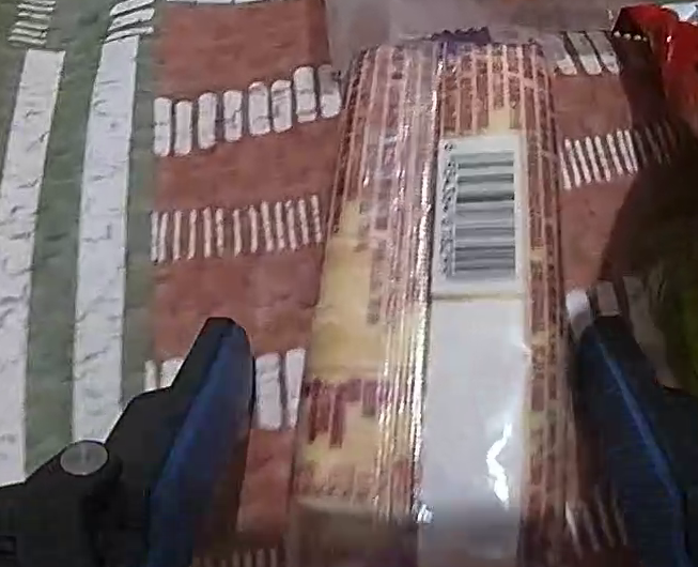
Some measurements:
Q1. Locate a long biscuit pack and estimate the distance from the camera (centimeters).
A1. (448, 295), 11 centimeters

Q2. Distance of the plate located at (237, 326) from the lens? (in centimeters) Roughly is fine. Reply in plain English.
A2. This photo doesn't show any plate.

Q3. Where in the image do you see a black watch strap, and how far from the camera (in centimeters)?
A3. I can't answer that: there isn't a black watch strap in the photo.

